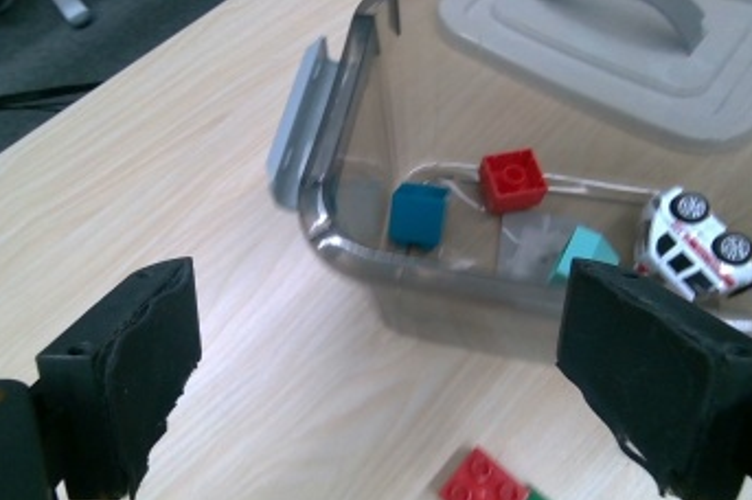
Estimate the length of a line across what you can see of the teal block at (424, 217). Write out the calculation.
Physical span ≈ 3.2 cm
Opposite edges: (391, 212), (443, 221)
Span in the image = √((443 - 391)² + (221 - 212)²) = 53 px
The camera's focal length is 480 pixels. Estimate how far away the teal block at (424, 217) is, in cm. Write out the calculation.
Depth = focal length · physical span / span in the image = 480 · 3.2 / 53 = 29.0 cm
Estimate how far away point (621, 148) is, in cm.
32.3
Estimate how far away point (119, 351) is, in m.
0.07
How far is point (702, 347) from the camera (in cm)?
6.4
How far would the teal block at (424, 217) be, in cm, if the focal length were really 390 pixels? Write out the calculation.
Depth = focal length · physical span / span in the image = 390 · 3.2 / 53 = 23.5 cm
